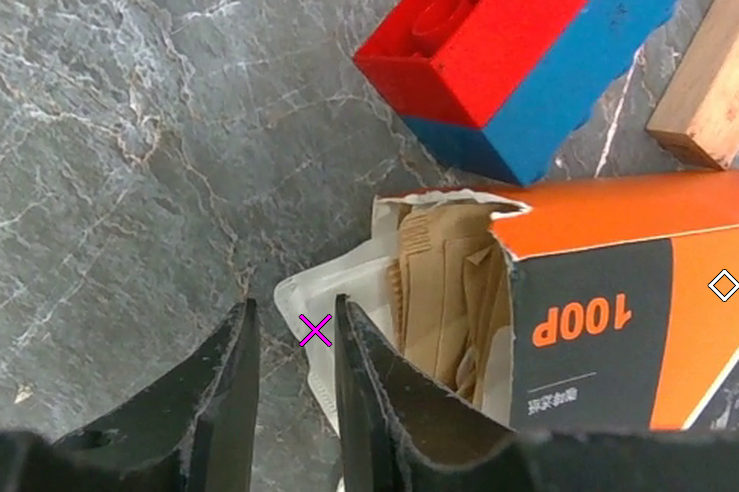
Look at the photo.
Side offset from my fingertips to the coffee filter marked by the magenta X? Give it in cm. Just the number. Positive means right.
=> 0.5
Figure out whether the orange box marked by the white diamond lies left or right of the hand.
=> right
